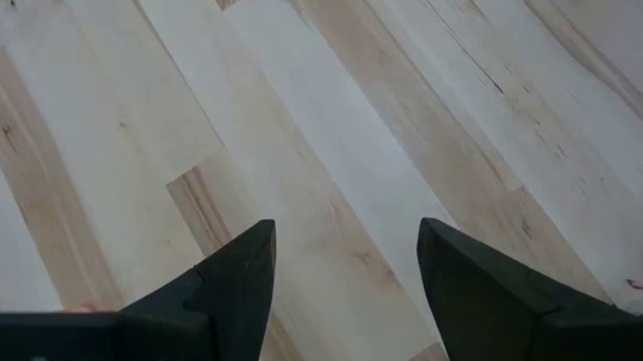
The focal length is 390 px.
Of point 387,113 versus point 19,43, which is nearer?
point 387,113

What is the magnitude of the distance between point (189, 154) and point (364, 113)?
0.370ft

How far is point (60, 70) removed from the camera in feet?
0.875

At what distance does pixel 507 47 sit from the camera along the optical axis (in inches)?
9.48

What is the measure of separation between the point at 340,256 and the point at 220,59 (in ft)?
0.485

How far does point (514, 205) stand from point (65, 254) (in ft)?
0.906

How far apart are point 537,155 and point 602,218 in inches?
1.88

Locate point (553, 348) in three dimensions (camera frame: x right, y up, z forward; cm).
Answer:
(3.3, -2.4, 5.7)

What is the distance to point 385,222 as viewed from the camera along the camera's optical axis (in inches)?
9.16

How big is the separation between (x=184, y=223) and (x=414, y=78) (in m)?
0.167

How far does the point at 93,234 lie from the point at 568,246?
0.930ft

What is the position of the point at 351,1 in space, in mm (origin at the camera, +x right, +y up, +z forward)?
(19, 116, 254)

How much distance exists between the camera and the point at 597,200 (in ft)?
0.733

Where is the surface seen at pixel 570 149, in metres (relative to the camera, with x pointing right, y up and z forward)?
(0.143, 0.018, 0.229)

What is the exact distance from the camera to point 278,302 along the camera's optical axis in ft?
0.762

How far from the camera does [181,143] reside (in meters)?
0.251

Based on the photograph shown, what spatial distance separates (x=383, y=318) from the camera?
8.87 inches

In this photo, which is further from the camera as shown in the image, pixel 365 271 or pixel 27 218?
pixel 27 218

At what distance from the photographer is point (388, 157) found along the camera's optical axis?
23.8 centimetres

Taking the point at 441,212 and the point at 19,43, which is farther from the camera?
the point at 19,43

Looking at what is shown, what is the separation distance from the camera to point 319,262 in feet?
0.765
